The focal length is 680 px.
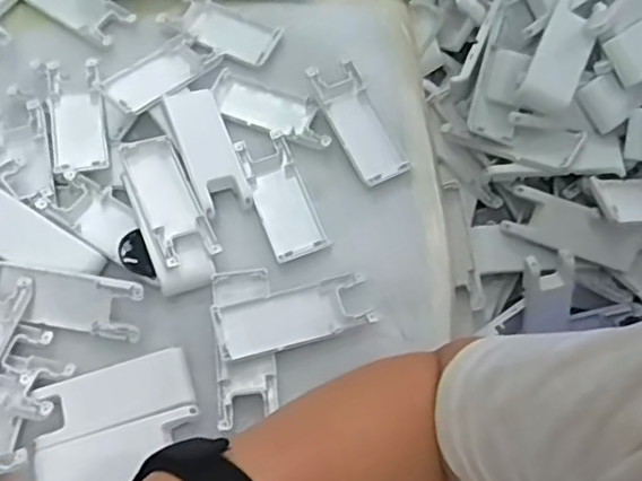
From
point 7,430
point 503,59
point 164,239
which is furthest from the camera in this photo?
point 503,59

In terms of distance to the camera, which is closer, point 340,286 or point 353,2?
point 340,286

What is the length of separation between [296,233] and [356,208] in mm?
47

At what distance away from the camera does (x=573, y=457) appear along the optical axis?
249mm

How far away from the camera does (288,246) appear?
1.574 ft

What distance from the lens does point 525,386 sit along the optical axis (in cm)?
28.7

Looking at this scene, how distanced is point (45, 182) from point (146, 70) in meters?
0.117

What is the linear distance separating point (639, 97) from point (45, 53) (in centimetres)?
46.3

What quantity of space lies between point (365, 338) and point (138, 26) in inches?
12.88

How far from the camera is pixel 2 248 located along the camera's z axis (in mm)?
460

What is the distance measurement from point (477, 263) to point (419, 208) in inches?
2.99

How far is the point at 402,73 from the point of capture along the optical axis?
0.528 meters

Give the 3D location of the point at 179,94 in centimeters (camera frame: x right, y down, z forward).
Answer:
(-10.9, -11.2, 52.1)

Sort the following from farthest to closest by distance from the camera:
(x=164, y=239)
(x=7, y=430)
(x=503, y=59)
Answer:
(x=503, y=59)
(x=164, y=239)
(x=7, y=430)

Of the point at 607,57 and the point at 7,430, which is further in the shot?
the point at 607,57

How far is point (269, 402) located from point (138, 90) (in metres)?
0.259

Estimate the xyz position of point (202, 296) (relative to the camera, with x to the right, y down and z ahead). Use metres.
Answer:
(-0.081, 0.039, 0.467)

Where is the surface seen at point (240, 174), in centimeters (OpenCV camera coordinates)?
(-5.9, -4.8, 49.6)

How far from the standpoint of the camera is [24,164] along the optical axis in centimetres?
48.8

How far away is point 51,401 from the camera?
0.424 metres

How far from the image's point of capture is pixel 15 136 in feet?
1.646

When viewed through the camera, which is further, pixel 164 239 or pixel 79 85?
pixel 79 85

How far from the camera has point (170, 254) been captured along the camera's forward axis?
0.455 m
